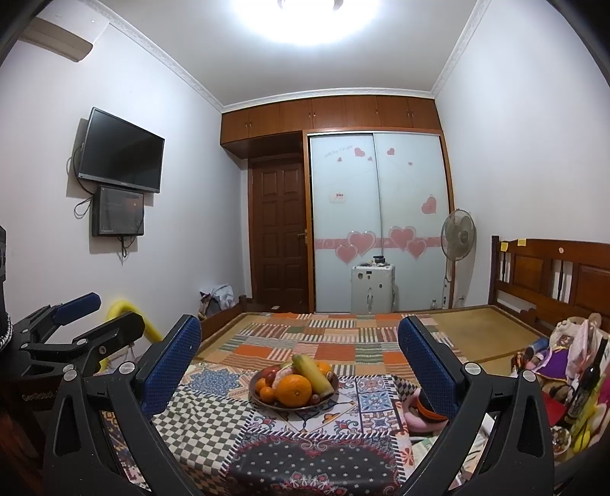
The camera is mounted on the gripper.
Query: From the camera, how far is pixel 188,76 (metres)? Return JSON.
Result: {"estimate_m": 1.63}
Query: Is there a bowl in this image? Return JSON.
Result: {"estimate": true}
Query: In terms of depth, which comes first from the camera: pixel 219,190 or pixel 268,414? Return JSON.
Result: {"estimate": "pixel 268,414"}
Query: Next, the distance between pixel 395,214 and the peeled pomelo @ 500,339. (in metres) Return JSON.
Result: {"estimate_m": null}
